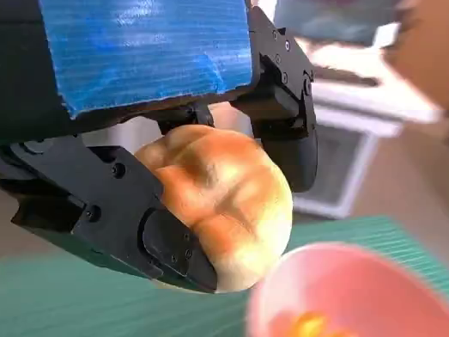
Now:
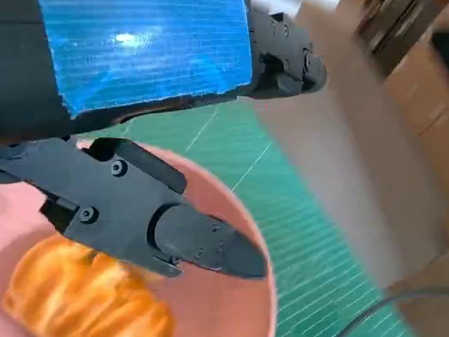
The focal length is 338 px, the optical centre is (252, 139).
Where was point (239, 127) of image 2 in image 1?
[383, 230]
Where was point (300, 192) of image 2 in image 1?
out of view
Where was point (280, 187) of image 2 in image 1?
[438, 283]
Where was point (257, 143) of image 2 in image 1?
[404, 244]
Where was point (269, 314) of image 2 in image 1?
out of view
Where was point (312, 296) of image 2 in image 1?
out of view
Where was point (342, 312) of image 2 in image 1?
out of view
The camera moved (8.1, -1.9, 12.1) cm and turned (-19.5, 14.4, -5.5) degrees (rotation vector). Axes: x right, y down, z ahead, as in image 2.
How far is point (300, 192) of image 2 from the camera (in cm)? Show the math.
Match in image 1: out of view, so can't triangulate
Depth by eye ≈ 43.9 cm
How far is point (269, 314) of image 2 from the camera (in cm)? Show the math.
Match in image 1: out of view, so can't triangulate
Depth by eye ≈ 21.4 cm
